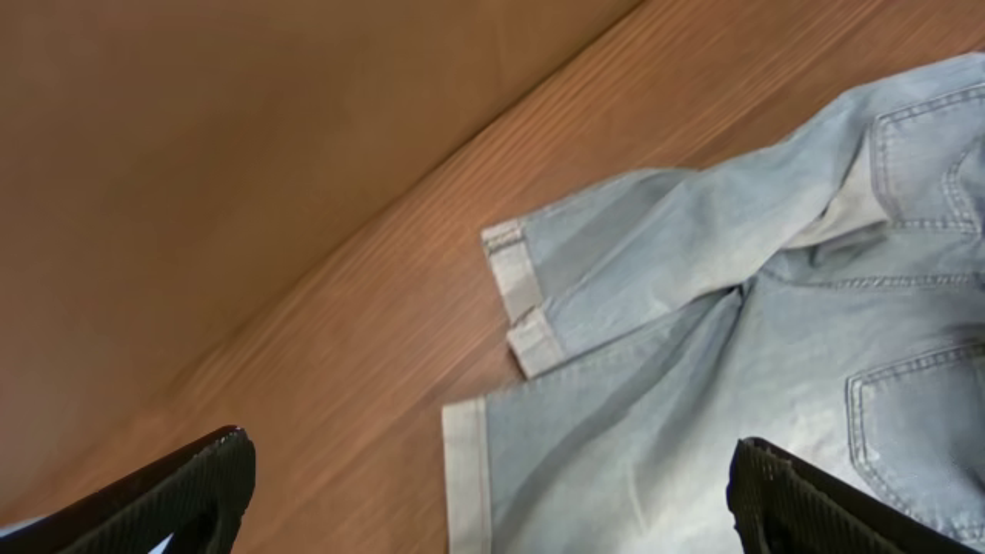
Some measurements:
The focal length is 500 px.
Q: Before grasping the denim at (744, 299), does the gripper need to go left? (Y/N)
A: N
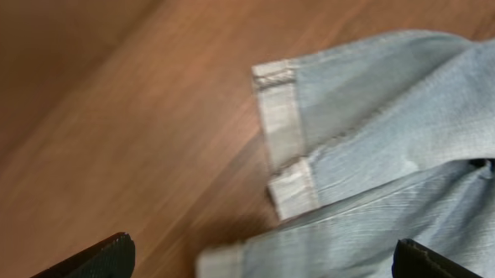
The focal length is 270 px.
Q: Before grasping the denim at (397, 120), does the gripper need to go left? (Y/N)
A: N
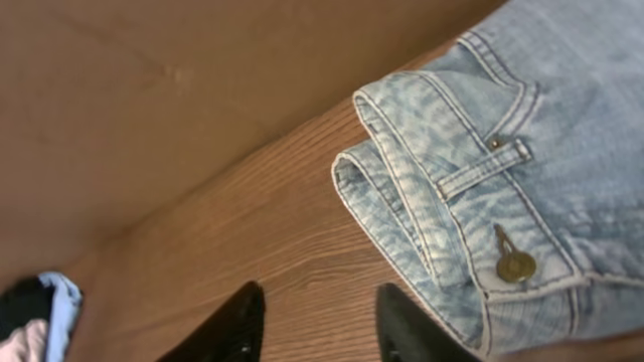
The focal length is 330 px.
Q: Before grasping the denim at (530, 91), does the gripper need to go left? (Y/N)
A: N
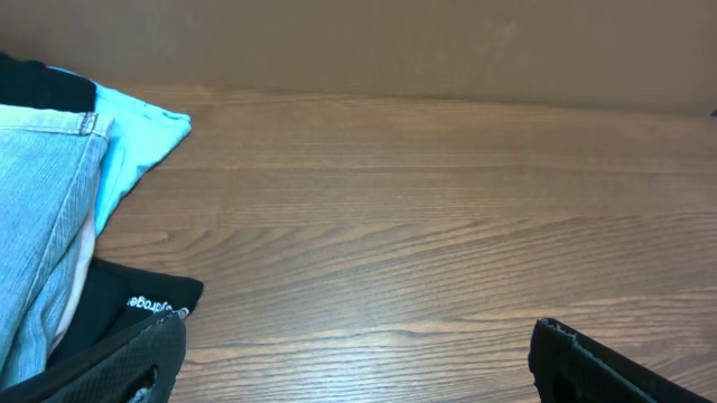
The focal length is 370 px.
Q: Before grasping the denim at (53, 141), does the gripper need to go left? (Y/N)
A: Y
